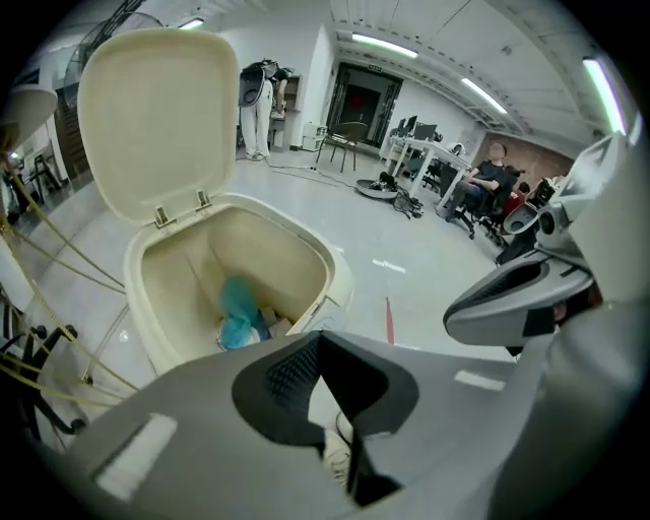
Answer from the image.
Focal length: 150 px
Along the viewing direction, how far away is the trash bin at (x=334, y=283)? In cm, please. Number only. 14.1
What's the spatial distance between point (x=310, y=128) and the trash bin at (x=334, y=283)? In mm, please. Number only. 3264
